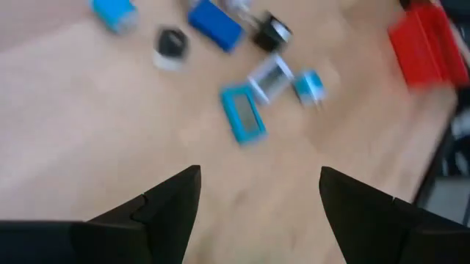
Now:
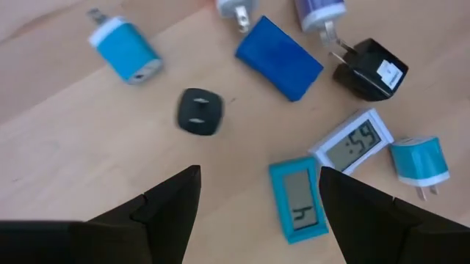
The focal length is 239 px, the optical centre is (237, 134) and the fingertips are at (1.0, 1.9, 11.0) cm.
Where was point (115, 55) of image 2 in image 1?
[109, 4]
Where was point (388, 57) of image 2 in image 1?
[281, 24]
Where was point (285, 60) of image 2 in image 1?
[220, 22]
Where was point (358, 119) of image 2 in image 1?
[272, 63]
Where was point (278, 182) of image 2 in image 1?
[229, 101]
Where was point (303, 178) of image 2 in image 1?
[245, 100]
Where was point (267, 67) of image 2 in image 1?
[209, 26]
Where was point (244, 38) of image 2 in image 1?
[193, 8]
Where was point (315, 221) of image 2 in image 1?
[258, 129]
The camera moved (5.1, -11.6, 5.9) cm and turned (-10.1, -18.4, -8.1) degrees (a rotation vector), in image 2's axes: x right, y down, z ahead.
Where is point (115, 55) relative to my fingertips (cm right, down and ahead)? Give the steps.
In image 1: (109, 4)
Lens distortion: small
With the camera's turn undone = (109, 4) rotated by (10.1, 18.4, 8.1) degrees = (208, -52)
Shift in y = -52 - 55 = -107 px
Pixels from centre = -52 - 134 = -186 px
Depth = (focal length × move down - pixels from centre × move ahead) / shift = (239 × (-11.6) - (-186) × 5.9) / (-107) = (-2772.4 - (-1097.4)) / (-107) = -1675 / (-107) = 15.7 cm
Right of the camera = (x - centre x) × depth / focal length = (115 - 237) × 15.7 / 239 = -8.0 cm
Down from the camera = (y - centre y) × depth / focal length = (55 - 134) × 15.7 / 239 = -5.2 cm
From the fingertips = (right, down, depth) - fingertips = (-8.0, -5.2, 15.7) - (1.0, 1.9, 11.0) = (-9.0, -7.1, 4.7) cm
Would closing now pinch that exact spot? no
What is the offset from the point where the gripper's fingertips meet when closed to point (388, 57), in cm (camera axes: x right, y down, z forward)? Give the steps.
In image 1: (281, 24)
Lens distortion: small
With the camera's turn undone = (281, 24) rotated by (10.1, 18.4, 8.1) degrees = (403, -38)
Shift in y = -38 - 57 = -95 px
Pixels from centre = -38 - 134 = -172 px
Depth = (focal length × move down - pixels from centre × move ahead) / shift = (239 × (-11.6) - (-172) × 5.9) / (-95) = (-2772.4 - (-1014.8)) / (-95) = -1757.6 / (-95) = 18.5 cm
Right of the camera ≈ 11.9 cm
Down from the camera ≈ -6.0 cm
From the fingertips = (right, down, depth) - fingertips = (11.9, -6.0, 18.5) - (1.0, 1.9, 11.0) = (10.9, -7.9, 7.5) cm
Would closing now pinch that exact spot? no
